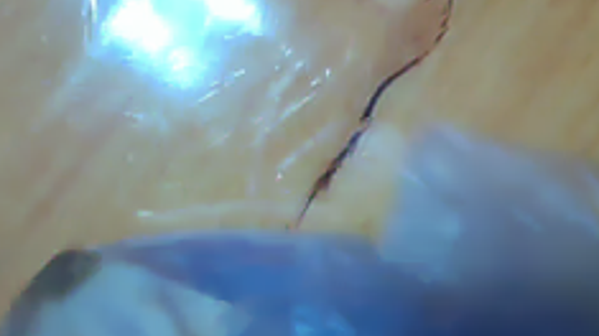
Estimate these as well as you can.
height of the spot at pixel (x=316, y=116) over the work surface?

0.0 centimeters

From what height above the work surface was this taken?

34.1 centimeters

